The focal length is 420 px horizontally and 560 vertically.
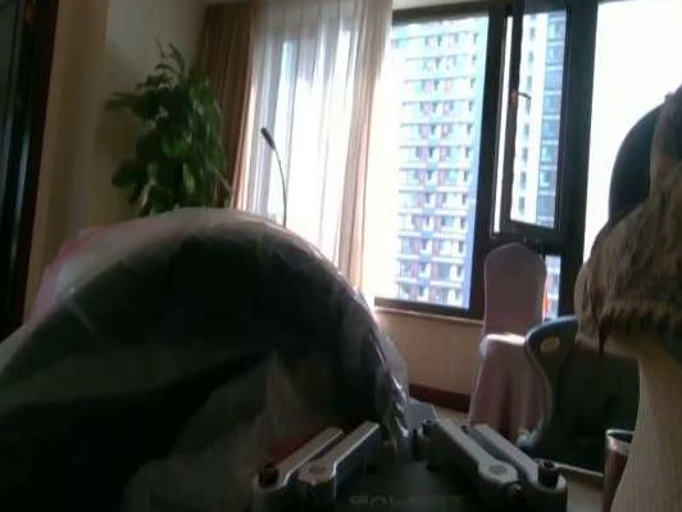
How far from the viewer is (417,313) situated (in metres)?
2.95

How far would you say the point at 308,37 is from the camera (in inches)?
137.19

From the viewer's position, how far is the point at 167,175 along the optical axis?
111.60 inches

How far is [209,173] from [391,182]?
52.69 inches

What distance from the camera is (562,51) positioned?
284.8 cm

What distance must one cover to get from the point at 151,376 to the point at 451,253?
9.909 ft

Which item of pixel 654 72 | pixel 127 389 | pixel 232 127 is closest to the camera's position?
pixel 127 389

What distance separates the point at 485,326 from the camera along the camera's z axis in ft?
8.64

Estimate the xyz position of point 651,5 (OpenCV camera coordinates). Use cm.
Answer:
(211.4, -127.8, 271.8)

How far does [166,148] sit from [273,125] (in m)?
0.99

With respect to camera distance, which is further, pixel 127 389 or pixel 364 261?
pixel 364 261

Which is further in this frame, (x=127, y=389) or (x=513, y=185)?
(x=513, y=185)

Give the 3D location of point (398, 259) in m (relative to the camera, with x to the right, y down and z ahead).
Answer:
(0.443, 0.024, 3.196)

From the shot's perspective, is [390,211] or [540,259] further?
[390,211]

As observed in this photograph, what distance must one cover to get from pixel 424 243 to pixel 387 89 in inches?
36.04

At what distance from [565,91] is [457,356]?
1576mm

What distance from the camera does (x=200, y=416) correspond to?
0.679ft

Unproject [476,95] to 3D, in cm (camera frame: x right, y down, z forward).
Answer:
(102.0, -90.2, 310.3)

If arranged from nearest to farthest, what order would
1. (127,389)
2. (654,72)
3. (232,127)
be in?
(127,389)
(654,72)
(232,127)

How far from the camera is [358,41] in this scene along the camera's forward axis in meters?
3.26

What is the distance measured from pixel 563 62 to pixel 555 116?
0.952 ft

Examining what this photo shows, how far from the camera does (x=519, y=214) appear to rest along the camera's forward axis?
9.178ft

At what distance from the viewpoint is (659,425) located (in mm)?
750
